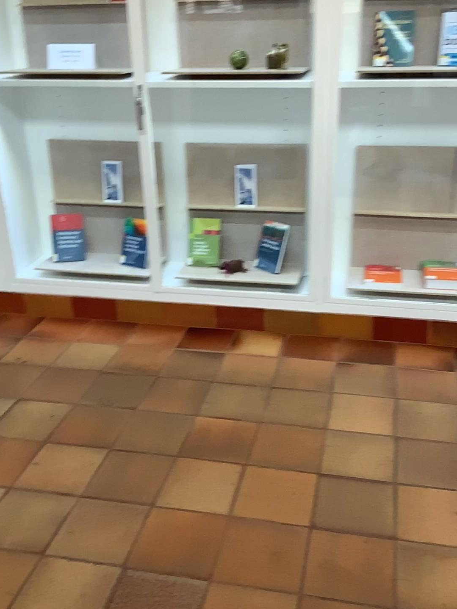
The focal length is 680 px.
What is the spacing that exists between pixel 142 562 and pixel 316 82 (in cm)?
217

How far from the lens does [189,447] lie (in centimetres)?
242

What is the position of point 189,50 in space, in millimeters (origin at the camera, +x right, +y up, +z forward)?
(-179, 1167, 3075)

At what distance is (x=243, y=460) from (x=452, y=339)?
1256mm

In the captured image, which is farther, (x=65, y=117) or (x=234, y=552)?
(x=65, y=117)

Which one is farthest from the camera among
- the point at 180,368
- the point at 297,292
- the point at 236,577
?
the point at 297,292

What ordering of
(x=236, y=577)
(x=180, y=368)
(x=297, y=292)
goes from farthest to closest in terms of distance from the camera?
(x=297, y=292) > (x=180, y=368) > (x=236, y=577)

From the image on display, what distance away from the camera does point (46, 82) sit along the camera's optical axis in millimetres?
3214

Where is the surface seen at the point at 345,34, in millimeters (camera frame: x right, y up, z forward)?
(515, 1189, 2936)

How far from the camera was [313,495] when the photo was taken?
2.17 meters

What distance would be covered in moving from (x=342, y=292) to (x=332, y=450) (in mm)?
1063

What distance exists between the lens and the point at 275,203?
3.35 meters

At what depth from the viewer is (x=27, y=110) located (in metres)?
3.44

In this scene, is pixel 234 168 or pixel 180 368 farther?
pixel 234 168

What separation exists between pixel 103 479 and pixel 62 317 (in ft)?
4.23

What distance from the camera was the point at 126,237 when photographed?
10.7 feet

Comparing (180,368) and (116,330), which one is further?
(116,330)

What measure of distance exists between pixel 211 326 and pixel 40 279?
920 millimetres

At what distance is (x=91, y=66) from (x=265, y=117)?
856mm

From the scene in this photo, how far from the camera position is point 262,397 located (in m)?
2.71

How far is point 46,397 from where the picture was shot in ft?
9.07

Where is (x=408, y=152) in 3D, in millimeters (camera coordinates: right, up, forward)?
(842, 711, 3122)

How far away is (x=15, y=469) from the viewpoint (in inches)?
92.0
